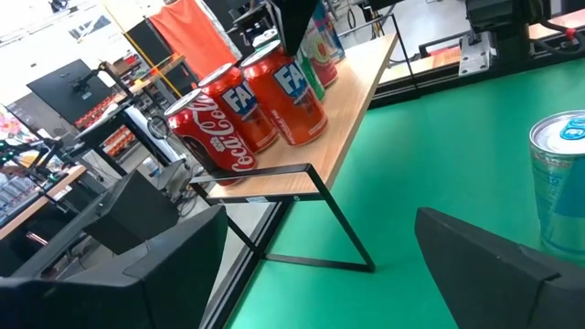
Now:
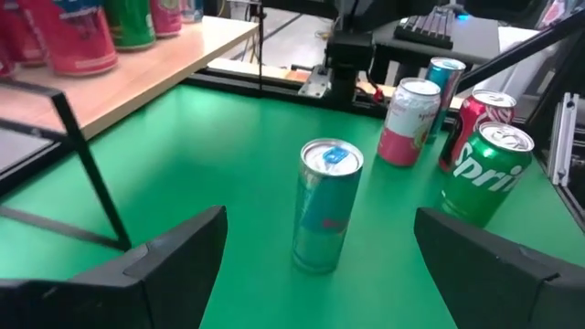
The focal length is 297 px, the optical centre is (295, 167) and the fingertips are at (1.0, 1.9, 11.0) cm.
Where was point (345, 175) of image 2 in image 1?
out of view
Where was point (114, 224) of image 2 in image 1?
[359, 250]
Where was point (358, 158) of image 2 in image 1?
out of view
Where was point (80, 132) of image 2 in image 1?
[326, 187]
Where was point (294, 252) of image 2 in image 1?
[550, 243]
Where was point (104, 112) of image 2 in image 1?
[332, 165]
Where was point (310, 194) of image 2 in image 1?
[560, 178]
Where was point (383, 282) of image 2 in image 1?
out of view
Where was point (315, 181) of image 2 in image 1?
[565, 165]
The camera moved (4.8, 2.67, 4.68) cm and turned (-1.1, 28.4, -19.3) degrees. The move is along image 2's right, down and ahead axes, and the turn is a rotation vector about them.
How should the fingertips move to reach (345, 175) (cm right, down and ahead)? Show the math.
Match in image 1: out of view, so can't triangulate
Depth by eye: about 23.1 cm
Right of the camera = (x - centre x) * depth / focal length = (345 - 295) * 23.1 / 297 = 3.9 cm
Down from the camera = (y - centre y) * depth / focal length = (175 - 167) * 23.1 / 297 = 0.6 cm
From the fingertips = (right, down, depth) - fingertips = (3.9, 0.6, 23.1) - (1.0, 1.9, 11.0) = (2.9, -1.3, 12.1) cm
Between the fingers? no
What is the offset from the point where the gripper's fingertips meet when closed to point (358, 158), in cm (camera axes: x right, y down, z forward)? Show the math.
Match in image 1: out of view, so can't triangulate
Depth by eye: about 24.8 cm
Right of the camera = (x - centre x) * depth / focal length = (358 - 295) * 24.8 / 297 = 5.3 cm
Down from the camera = (y - centre y) * depth / focal length = (158 - 167) * 24.8 / 297 = -0.8 cm
From the fingertips = (right, down, depth) - fingertips = (5.3, -0.8, 24.8) - (1.0, 1.9, 11.0) = (4.3, -2.7, 13.8) cm
Between the fingers? no
